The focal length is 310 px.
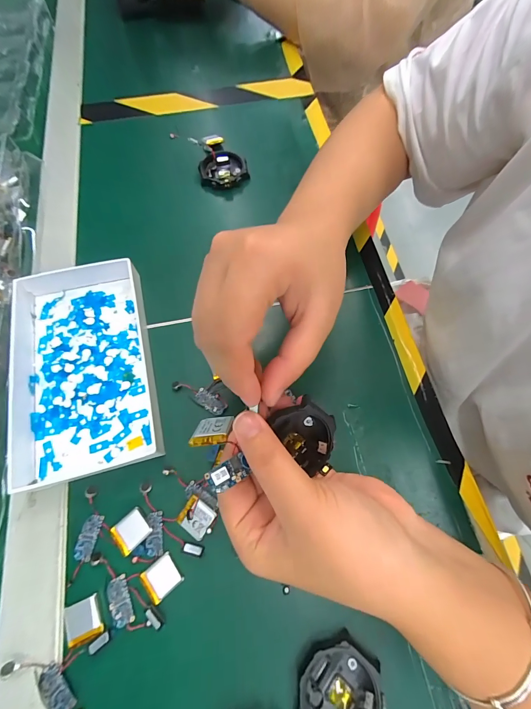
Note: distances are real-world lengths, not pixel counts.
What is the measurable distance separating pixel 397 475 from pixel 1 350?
13.69 inches

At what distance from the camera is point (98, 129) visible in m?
0.391

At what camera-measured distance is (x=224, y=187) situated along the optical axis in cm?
34.1

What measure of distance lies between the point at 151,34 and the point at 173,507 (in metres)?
0.706

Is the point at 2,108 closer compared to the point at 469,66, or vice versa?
the point at 469,66

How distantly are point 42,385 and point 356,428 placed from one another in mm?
261

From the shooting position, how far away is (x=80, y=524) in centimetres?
23.1

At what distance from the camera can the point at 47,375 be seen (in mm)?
268

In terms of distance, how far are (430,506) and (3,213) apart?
47.3 cm

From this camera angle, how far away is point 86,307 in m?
0.290

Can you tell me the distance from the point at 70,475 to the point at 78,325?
12.5 cm

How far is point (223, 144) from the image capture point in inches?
14.19

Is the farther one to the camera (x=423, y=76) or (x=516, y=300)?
(x=423, y=76)

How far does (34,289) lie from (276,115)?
0.342m

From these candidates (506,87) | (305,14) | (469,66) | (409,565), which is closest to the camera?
(409,565)

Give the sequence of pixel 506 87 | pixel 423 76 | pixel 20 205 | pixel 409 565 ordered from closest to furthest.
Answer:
pixel 409 565
pixel 506 87
pixel 423 76
pixel 20 205

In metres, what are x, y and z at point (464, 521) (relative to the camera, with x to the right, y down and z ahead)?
(0.145, 0.122, 0.223)

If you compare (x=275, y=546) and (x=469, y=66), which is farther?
(x=469, y=66)

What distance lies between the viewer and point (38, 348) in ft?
0.904

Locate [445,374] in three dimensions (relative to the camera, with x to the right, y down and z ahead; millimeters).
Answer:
(159, 17, 267)

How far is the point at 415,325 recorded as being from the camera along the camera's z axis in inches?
14.58

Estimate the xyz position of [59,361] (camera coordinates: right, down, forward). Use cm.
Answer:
(-17.5, 0.6, 27.2)

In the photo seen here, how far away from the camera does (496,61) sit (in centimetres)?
17.1
